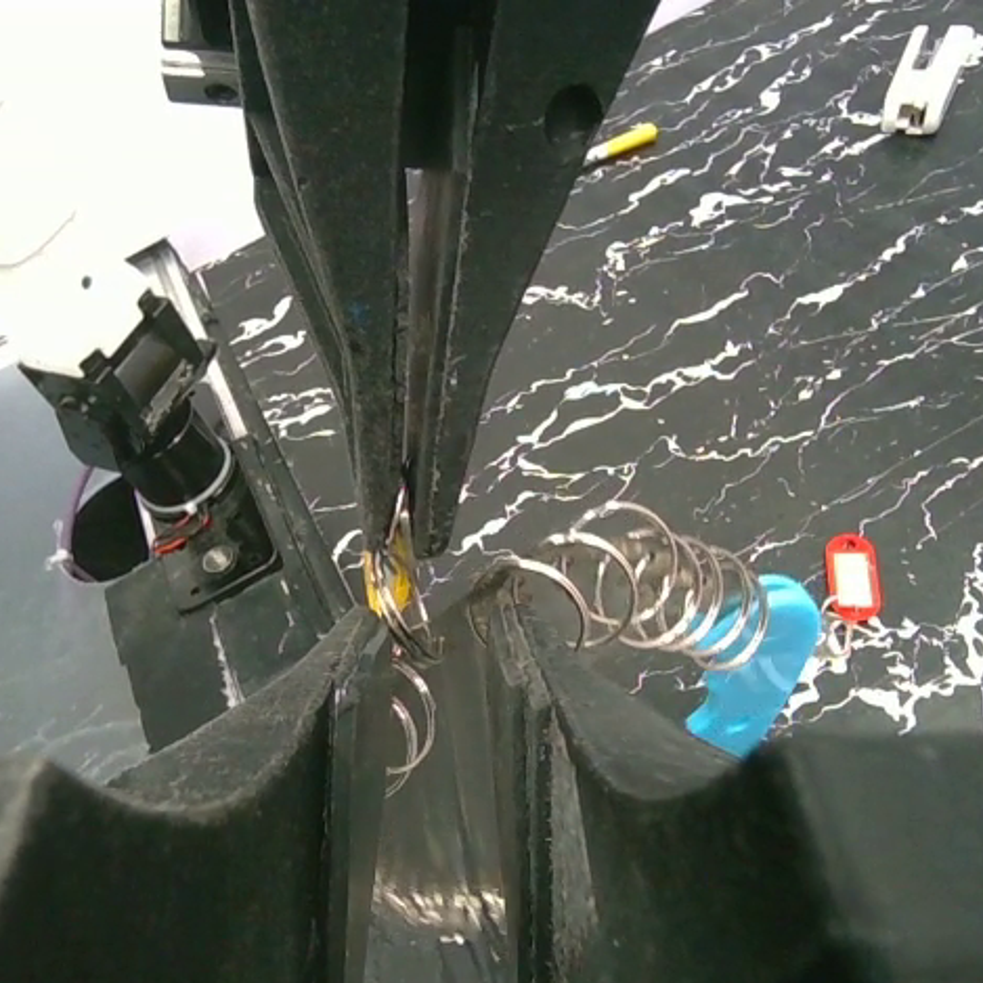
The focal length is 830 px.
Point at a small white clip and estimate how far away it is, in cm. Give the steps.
Location: (925, 82)
Opposite edges: (899, 67), (951, 89)
Apparent size = sqrt((951 - 899)**2 + (89 - 67)**2) = 56 px
Physical size ~ 3.9 cm
Distance from the camera = focal length * physical size / apparent size = 830 * 3.9 / 56 = 57.8 cm
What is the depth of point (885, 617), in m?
0.380
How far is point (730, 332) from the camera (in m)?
0.512
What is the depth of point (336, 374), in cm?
15.8
